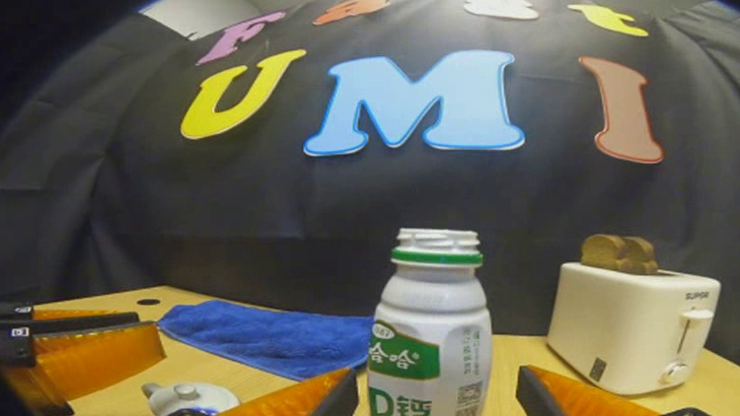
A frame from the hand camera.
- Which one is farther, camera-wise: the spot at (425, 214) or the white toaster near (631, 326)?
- The spot at (425, 214).
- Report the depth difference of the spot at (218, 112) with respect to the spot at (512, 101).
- ~20.7cm.
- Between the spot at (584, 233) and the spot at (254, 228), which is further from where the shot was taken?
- The spot at (254, 228).
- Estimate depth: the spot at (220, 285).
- ~59.3cm.
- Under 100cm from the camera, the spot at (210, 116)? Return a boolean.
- True
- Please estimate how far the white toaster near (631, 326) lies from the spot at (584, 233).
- ~22.6cm.
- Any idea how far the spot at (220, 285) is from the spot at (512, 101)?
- ~70.5cm.
